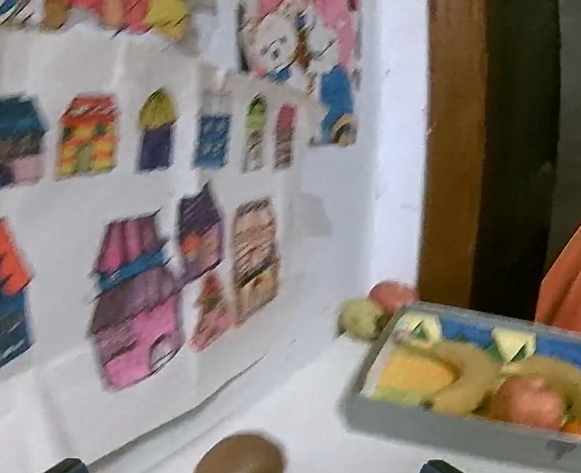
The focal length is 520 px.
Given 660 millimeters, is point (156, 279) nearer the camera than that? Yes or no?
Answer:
Yes
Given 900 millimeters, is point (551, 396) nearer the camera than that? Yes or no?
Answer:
Yes
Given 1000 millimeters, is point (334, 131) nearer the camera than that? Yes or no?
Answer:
Yes
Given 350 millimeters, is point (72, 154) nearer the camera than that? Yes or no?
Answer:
Yes
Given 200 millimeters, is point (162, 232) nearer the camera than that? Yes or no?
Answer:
No
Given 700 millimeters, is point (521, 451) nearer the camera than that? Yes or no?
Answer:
Yes
